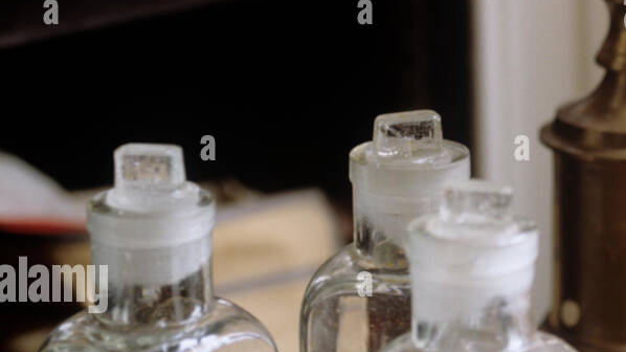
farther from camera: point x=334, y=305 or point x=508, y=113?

Point x=508, y=113.

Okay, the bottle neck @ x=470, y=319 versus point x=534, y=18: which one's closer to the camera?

The bottle neck @ x=470, y=319.

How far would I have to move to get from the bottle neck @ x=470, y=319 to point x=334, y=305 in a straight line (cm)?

About 10 centimetres.

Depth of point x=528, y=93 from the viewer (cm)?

About 134 centimetres.

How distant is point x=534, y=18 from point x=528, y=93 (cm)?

About 3 centimetres.

